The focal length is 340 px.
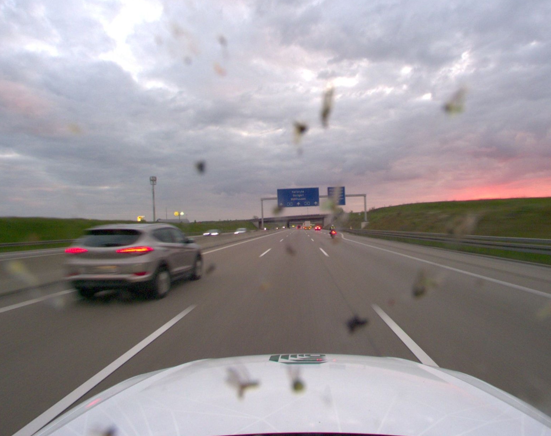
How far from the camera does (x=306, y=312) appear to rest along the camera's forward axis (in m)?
6.01

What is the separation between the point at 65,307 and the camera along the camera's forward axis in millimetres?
4637

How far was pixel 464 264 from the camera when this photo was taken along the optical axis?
1261 centimetres

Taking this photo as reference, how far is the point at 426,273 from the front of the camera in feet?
34.1

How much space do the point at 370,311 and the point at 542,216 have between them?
19534 millimetres

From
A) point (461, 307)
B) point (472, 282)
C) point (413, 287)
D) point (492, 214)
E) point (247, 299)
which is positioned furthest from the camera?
point (492, 214)

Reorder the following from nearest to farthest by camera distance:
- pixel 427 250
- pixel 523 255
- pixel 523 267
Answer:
pixel 523 267 → pixel 523 255 → pixel 427 250

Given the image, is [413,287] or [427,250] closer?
[413,287]

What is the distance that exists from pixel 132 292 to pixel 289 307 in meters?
2.83

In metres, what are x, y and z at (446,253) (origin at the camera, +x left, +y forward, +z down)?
(-8.95, 17.51, 1.82)

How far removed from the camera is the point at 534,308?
579 centimetres

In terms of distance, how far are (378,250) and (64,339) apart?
697 inches

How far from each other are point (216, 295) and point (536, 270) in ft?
33.1

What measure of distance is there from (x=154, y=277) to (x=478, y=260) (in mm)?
12825

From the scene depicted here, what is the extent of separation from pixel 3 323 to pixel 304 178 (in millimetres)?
71108

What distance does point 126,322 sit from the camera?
5.69 m

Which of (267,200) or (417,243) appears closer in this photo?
(417,243)

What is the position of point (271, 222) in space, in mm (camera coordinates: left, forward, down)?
(775, 75111, 901)

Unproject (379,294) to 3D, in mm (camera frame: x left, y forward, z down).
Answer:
(-2290, 7382, 1643)

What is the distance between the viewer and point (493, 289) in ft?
25.1

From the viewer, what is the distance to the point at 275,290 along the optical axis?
8138 mm

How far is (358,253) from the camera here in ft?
60.2

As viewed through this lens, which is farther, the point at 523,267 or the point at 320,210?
the point at 320,210
